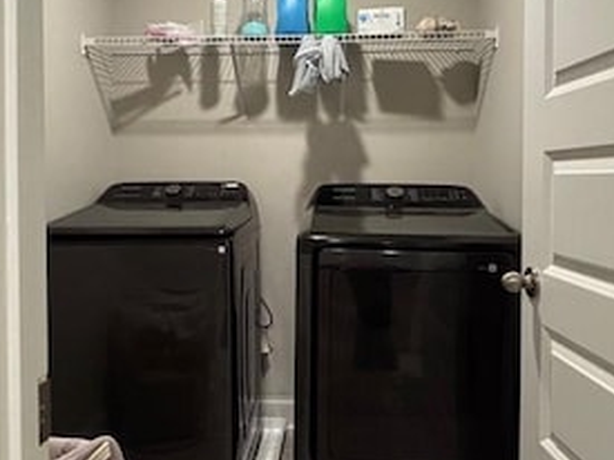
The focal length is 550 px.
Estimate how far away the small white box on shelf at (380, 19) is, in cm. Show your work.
Edge pixels: (355, 22), (405, 21)
Actual size ≈ 19.8 cm
Apparent size = √((405 − 355)² + (22 − 21)²) = 50 px
Distance from the camera = focal length × actual size / apparent size = 550 × 19.8 / 50 = 217.8 cm
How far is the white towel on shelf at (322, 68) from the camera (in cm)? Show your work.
Edge pixels: (310, 35), (310, 90)
Actual size ≈ 21.4 cm
Apparent size = 90 − 35 = 55 px
Distance from the camera = focal length × actual size / apparent size = 550 × 21.4 / 55 = 214.0 cm
